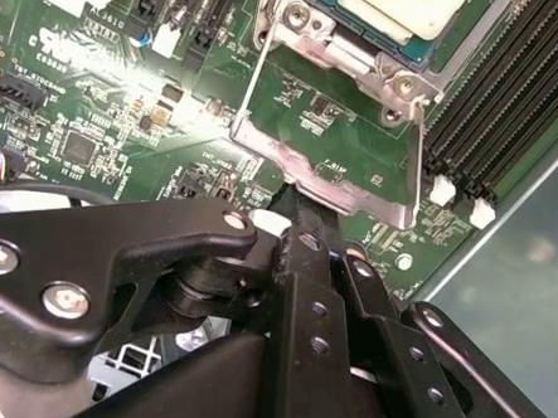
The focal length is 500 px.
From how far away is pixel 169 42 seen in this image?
0.537ft

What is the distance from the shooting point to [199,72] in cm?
18.6

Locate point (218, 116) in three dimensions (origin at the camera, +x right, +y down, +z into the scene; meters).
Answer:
(-0.023, -0.035, 0.194)

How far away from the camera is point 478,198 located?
0.199 m

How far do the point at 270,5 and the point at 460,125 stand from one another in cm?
8.5

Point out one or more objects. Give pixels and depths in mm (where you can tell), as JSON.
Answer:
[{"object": "silvery cpu cover", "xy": [354, 53], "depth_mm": 178}, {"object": "thin wire locking lever", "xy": [256, 69]}]

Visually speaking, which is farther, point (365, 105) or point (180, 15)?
point (365, 105)

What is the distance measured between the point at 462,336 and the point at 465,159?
0.336ft

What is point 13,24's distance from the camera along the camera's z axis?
0.177 metres

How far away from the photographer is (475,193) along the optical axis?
7.73 inches

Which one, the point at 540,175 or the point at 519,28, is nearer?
the point at 519,28

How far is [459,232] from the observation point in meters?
0.221

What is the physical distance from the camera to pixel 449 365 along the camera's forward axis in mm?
107

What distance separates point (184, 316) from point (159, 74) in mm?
110

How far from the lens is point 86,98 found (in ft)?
0.625

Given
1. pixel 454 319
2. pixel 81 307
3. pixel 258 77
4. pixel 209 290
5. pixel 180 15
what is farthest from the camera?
pixel 454 319

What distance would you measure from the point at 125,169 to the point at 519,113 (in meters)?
0.156

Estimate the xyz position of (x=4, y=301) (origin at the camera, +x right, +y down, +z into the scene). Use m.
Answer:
(-0.035, 0.012, 0.062)
